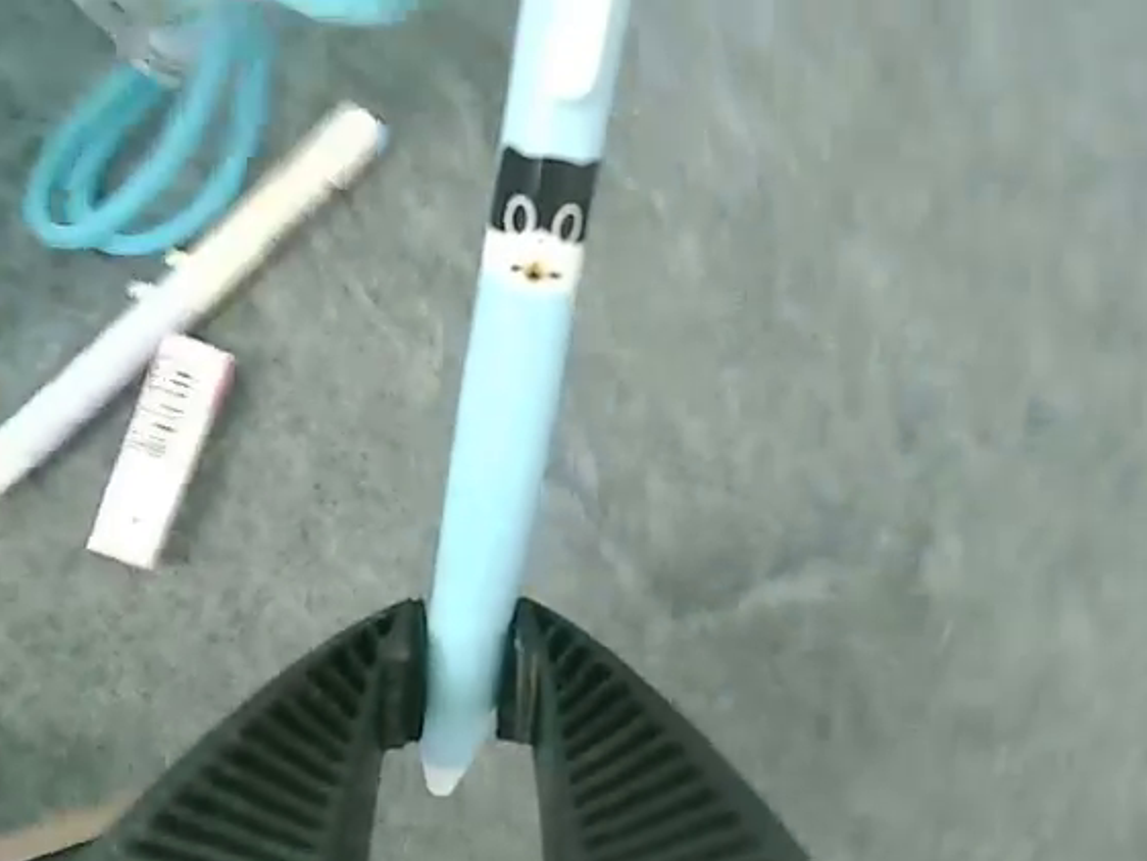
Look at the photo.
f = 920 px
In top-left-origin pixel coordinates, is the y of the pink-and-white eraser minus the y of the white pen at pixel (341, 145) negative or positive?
positive
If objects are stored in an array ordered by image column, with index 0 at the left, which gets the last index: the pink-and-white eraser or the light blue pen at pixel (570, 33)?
the light blue pen
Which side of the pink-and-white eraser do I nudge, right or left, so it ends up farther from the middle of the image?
right
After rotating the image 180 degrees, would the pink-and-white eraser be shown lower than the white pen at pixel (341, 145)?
no
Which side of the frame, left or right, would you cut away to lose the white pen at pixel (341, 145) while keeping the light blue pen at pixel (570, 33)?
left
